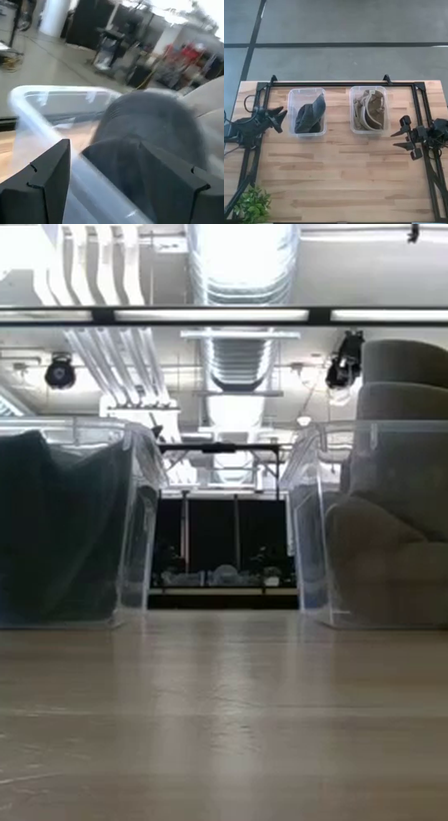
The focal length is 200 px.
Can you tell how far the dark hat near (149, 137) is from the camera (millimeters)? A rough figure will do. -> Around 233 mm.
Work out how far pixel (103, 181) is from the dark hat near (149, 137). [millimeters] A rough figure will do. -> Around 86 mm.
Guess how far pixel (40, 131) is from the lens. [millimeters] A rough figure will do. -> Around 200 mm.
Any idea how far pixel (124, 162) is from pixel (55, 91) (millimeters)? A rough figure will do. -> Around 133 mm.
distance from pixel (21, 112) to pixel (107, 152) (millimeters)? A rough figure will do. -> Around 104 mm.
